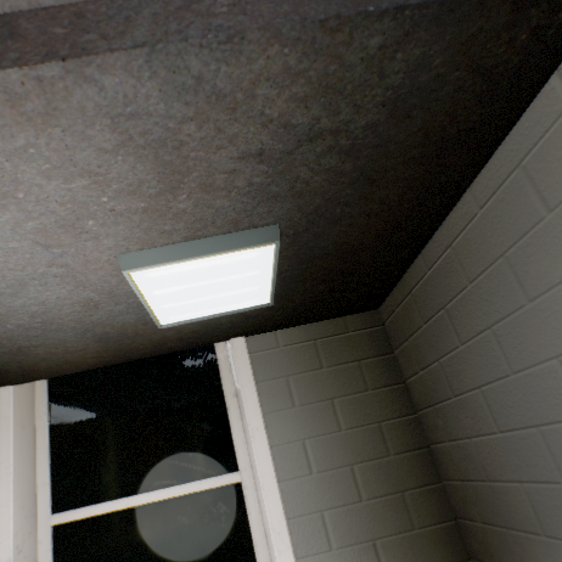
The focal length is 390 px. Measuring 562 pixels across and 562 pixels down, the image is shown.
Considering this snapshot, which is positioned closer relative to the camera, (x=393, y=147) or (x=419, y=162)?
(x=393, y=147)

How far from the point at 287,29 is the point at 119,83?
0.32 m

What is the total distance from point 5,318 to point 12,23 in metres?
0.99

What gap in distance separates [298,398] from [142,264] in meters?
1.18

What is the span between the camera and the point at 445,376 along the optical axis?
1690 mm

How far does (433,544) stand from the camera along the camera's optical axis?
1.73 meters

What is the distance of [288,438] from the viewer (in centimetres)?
190

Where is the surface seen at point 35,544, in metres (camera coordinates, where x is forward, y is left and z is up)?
(1.71, 1.22, -1.31)

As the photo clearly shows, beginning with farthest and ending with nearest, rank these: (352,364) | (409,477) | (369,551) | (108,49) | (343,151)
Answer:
(352,364) → (409,477) → (369,551) → (343,151) → (108,49)

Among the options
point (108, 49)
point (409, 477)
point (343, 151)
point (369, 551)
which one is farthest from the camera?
point (409, 477)

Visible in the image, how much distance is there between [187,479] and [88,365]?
2.65 ft

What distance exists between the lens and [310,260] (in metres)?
1.55

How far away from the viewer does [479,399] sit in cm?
149

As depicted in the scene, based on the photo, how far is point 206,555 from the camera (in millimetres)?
1784

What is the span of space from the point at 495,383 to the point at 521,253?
475mm

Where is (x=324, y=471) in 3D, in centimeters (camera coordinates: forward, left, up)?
(184, -21, -94)

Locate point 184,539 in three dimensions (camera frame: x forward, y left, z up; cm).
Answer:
(181, 49, -132)

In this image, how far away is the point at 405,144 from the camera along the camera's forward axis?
1.11m

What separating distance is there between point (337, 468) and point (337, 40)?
1.74 meters

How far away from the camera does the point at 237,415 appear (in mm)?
2090

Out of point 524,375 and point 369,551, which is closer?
point 524,375

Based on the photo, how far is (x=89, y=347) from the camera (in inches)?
68.2

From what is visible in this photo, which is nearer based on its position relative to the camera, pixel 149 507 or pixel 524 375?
pixel 524 375
